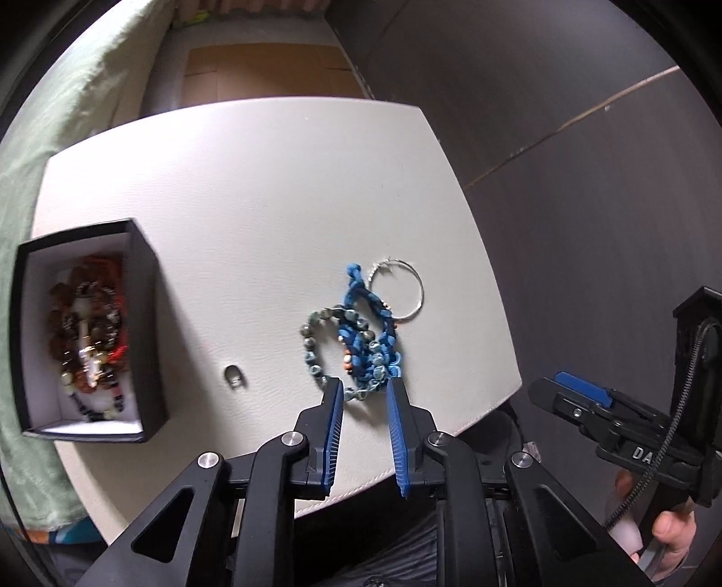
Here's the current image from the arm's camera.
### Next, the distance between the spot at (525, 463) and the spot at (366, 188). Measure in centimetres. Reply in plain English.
The actual distance between the spot at (525, 463) and the spot at (366, 188) is close to 23.2 cm.

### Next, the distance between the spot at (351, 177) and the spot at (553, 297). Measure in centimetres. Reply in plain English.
The actual distance between the spot at (351, 177) and the spot at (553, 297) is close to 52.9 cm.

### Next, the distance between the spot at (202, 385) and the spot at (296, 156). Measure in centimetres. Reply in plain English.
The actual distance between the spot at (202, 385) and the spot at (296, 156) is close to 19.4 cm.

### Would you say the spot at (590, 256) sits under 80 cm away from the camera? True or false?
true

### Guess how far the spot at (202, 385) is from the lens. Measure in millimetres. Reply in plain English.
Looking through the camera, the spot at (202, 385) is about 157 mm away.

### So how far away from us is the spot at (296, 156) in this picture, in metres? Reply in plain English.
The camera is separated from the spot at (296, 156) by 0.207 m.

